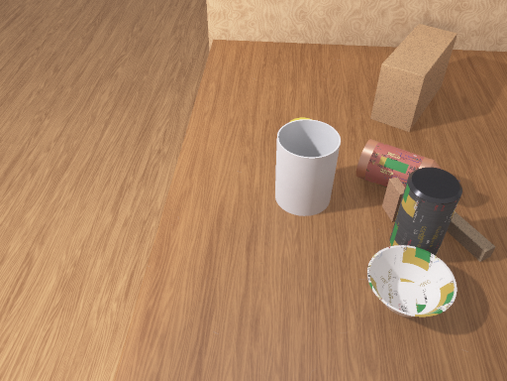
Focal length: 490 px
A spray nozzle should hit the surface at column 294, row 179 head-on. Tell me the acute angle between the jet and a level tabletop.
1°
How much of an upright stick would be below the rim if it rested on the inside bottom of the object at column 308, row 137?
10.9 centimetres
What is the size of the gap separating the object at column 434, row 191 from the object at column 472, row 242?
2.9 centimetres
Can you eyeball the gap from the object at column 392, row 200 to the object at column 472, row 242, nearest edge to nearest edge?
5.4 centimetres
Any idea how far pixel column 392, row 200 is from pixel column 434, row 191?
11.8 centimetres
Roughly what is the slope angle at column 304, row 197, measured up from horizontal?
89°
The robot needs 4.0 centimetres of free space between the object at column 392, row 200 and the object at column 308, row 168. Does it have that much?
Yes
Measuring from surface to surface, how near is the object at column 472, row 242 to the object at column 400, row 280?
7.9 centimetres
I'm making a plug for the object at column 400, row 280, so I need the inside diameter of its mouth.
10.1 centimetres
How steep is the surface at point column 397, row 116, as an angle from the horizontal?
90°
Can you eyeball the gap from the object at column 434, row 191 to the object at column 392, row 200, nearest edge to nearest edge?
1.6 centimetres
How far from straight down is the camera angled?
47°
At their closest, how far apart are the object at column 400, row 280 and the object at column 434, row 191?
0.4 centimetres
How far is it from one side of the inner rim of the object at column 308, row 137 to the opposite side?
8.5 centimetres
